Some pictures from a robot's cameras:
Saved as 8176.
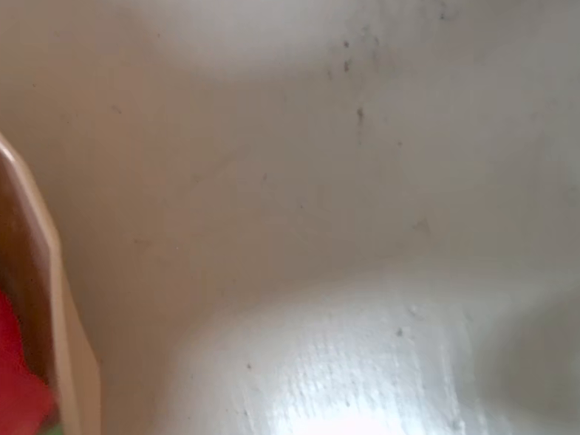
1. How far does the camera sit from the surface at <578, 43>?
I'd estimate 0.104 metres.
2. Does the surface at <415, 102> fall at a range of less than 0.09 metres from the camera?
nope
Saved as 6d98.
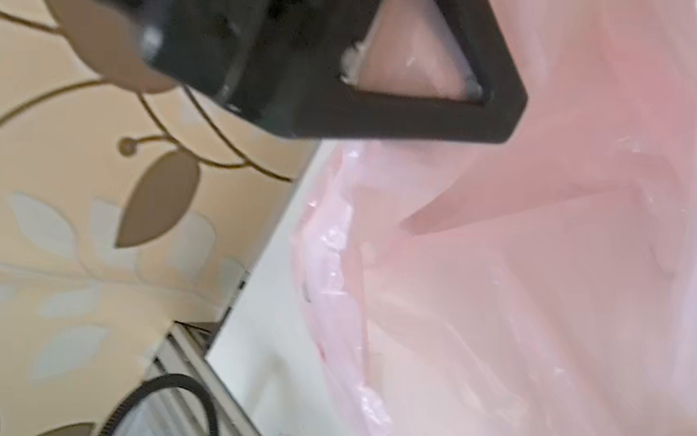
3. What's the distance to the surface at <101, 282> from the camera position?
Roughly 0.557 metres from the viewpoint.
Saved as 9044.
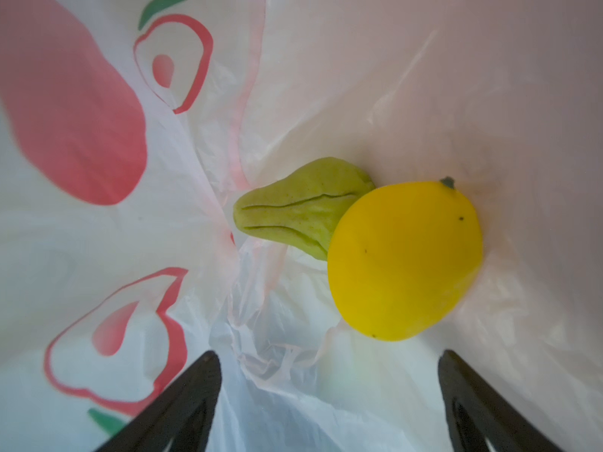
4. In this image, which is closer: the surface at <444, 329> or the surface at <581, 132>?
The surface at <581, 132> is closest.
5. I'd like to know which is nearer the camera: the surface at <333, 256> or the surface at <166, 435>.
The surface at <166, 435> is the nearer one.
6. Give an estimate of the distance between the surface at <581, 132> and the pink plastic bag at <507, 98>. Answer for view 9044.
~0.027 metres
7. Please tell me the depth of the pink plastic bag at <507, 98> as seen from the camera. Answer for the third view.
Roughly 0.093 metres from the viewpoint.
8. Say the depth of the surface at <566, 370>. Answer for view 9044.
It's 0.094 metres away.
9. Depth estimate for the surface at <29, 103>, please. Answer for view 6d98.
Somewhere near 0.481 metres.
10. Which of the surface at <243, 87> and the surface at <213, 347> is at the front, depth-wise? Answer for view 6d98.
That's the surface at <243, 87>.
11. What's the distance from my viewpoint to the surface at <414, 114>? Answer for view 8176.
Around 0.114 metres.
